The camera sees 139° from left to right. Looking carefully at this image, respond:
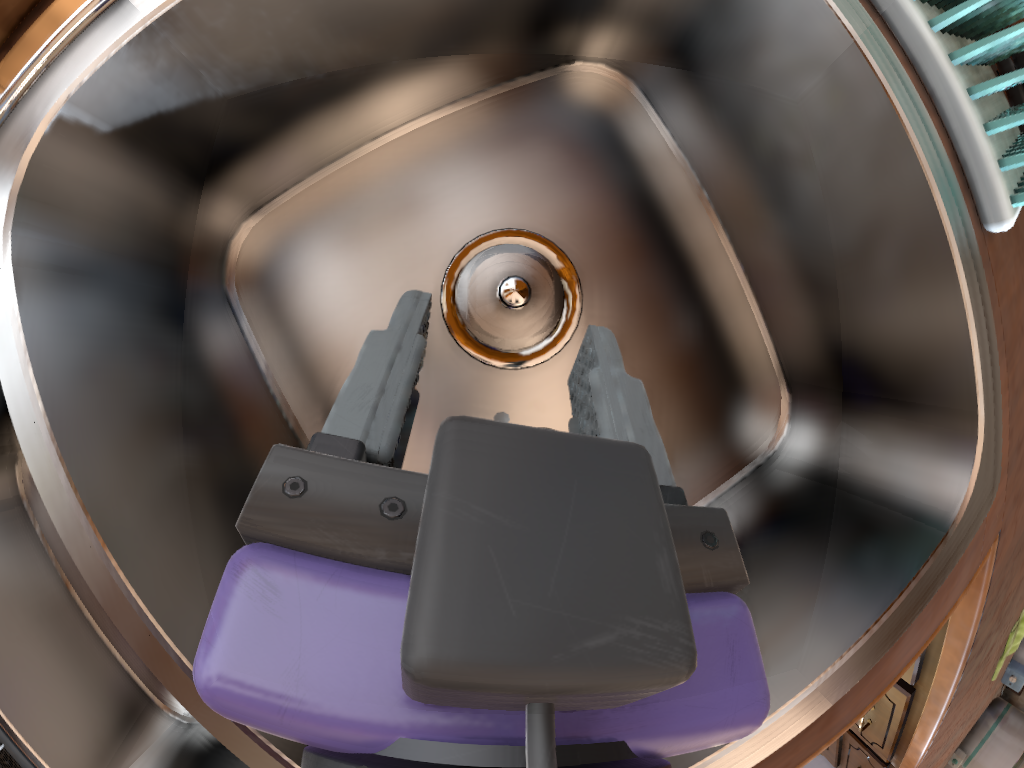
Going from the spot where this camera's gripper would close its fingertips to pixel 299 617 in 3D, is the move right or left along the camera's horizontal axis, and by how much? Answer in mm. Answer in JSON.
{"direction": "left", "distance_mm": 27}

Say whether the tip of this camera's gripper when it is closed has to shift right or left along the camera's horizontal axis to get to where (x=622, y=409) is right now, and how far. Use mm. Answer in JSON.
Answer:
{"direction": "right", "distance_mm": 34}

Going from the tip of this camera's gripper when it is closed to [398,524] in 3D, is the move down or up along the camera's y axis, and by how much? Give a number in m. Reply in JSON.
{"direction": "down", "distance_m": 0.040}

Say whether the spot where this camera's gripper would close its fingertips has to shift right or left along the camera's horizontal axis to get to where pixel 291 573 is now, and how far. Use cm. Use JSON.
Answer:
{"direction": "left", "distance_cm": 3.0}

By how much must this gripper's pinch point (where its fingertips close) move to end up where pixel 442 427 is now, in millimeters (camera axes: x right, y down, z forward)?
(-6, 23, -102)

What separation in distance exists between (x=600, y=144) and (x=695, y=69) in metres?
0.089

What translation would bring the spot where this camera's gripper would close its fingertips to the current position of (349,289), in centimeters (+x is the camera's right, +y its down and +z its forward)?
(-10.0, -4.3, 9.2)

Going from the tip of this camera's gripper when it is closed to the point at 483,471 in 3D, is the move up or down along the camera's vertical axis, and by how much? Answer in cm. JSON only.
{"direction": "down", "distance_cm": 2.7}

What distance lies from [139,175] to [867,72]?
1.164 ft

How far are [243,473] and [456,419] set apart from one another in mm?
185

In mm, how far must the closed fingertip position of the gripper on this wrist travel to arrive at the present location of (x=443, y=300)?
112

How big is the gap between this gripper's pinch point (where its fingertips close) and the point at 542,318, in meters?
0.106

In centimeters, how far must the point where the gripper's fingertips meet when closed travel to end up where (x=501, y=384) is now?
11.0

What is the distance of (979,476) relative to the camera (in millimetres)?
129

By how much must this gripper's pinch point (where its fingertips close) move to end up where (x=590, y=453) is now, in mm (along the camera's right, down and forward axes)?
(14, 26, -102)

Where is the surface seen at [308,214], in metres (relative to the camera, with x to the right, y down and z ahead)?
(-0.135, -0.113, 0.241)

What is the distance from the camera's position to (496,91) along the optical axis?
24.7 cm

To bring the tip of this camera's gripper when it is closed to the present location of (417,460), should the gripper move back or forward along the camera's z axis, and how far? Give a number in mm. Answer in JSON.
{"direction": "forward", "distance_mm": 107}

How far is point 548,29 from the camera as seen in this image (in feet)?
0.662

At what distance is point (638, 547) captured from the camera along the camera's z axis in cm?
4.5
